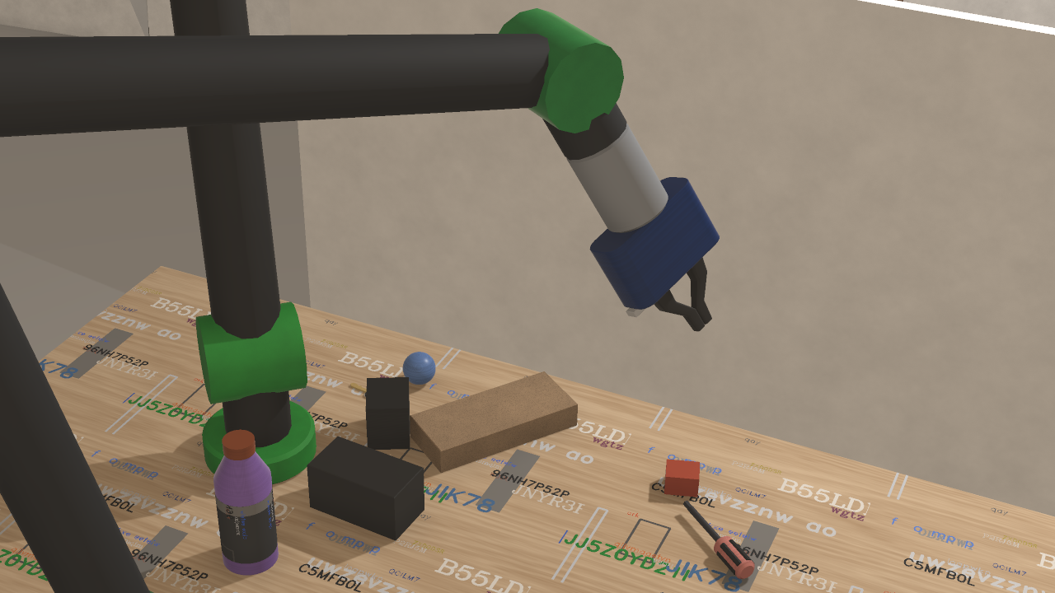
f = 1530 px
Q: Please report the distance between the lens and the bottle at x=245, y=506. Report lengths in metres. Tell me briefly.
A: The bottle at x=245, y=506 sits about 1.43 metres away.
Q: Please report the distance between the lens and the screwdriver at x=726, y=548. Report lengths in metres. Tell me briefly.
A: The screwdriver at x=726, y=548 sits about 1.49 metres away.
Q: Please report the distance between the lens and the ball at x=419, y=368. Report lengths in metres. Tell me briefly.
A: The ball at x=419, y=368 sits about 1.72 metres away.
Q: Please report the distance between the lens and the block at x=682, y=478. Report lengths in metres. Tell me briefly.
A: The block at x=682, y=478 sits about 1.58 metres away.
